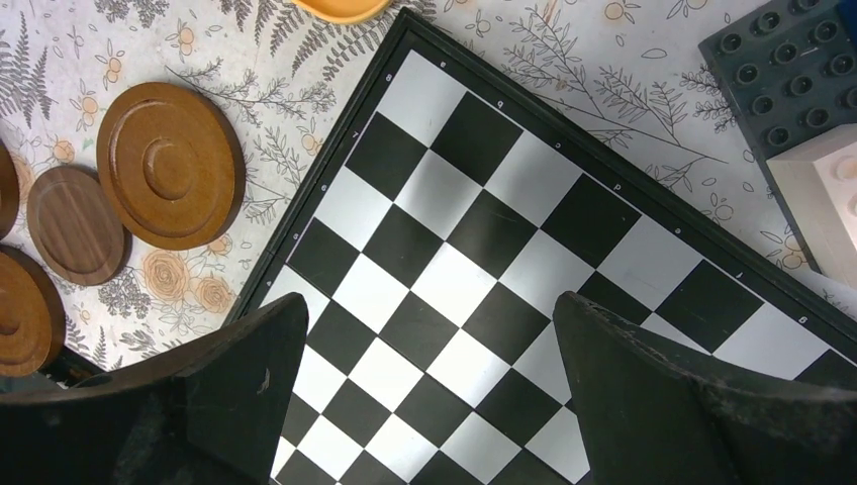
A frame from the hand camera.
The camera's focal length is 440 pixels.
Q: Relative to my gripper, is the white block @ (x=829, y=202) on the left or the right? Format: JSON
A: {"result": "right"}
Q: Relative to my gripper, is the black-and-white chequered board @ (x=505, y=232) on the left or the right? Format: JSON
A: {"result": "right"}
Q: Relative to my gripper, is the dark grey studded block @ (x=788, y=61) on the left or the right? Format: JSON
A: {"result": "right"}
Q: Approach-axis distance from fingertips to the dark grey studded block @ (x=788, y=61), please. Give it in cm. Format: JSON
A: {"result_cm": 10.7}
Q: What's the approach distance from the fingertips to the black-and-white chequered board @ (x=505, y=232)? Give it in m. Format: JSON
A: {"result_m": 0.072}
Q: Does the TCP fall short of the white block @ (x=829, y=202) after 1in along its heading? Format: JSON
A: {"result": true}
